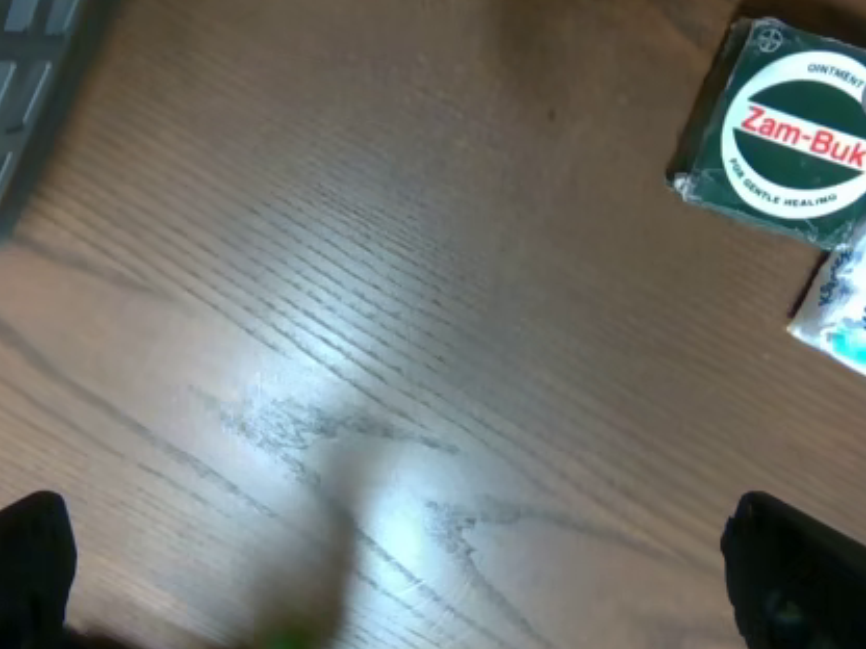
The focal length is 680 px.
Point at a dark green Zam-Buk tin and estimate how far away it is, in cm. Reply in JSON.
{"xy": [792, 146], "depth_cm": 22.9}
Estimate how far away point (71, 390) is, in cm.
32.2
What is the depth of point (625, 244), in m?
0.269
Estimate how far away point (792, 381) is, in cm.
27.5
